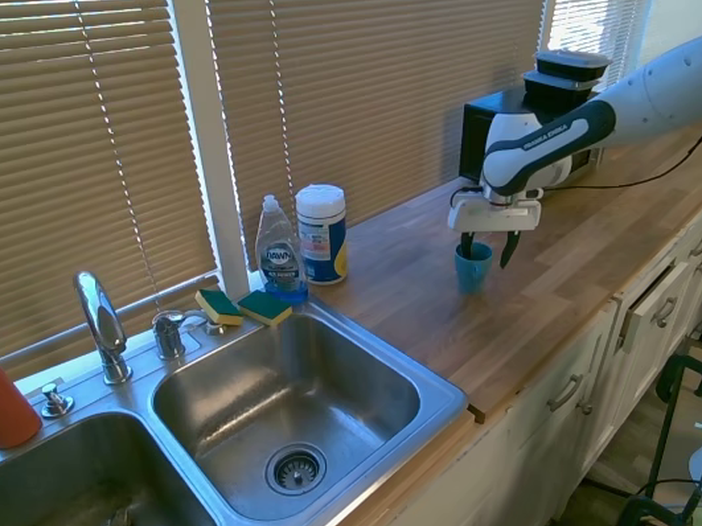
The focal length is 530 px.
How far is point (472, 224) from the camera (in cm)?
110.9
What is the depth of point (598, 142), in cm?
80.7
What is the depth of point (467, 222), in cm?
110.5
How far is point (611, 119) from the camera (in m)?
0.783
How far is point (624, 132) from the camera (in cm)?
78.8
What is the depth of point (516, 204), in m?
1.101
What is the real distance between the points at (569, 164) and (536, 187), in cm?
7.8
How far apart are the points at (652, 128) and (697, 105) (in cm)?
6.6
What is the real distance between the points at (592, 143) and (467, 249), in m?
0.392
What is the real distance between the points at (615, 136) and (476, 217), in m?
0.355
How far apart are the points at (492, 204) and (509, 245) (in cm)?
12.2
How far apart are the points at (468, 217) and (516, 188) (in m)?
0.189
